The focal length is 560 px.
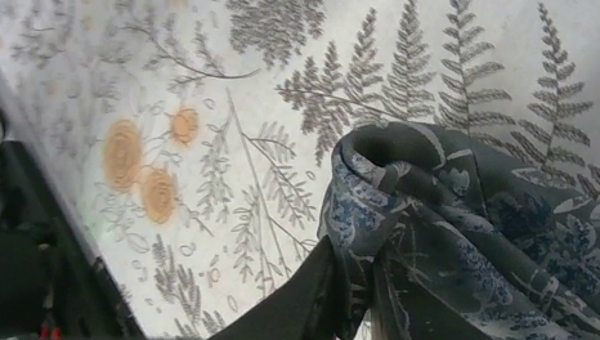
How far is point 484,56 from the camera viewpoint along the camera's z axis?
0.567 feet

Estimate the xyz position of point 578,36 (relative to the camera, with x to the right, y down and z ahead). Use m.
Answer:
(0.081, -0.039, 0.154)

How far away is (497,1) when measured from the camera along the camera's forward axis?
171 mm

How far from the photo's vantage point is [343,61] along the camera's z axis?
21.2 centimetres

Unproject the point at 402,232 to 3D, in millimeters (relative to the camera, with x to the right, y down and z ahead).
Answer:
(24, 14, 127)

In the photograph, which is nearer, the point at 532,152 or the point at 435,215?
the point at 435,215

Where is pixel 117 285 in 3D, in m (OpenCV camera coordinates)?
(-0.097, 0.063, 0.311)

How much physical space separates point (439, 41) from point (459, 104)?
23 mm

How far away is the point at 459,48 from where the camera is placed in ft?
0.588

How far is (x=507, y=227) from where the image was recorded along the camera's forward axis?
5.66 inches

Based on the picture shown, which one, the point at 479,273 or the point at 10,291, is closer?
the point at 479,273

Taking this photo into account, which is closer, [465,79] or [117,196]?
[465,79]

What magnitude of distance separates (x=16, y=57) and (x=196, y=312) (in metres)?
0.253

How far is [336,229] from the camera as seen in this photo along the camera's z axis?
0.127 m

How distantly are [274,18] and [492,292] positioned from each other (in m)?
0.155

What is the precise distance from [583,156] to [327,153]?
0.311 ft

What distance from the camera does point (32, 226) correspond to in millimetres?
348

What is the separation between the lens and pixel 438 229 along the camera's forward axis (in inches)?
5.21

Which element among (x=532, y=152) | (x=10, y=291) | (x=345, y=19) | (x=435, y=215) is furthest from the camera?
(x=10, y=291)

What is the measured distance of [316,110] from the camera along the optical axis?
22.0 centimetres

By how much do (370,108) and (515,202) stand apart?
0.244 feet

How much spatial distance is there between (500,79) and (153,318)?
20.7cm

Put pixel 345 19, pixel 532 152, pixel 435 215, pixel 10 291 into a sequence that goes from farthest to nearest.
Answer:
pixel 10 291
pixel 345 19
pixel 532 152
pixel 435 215
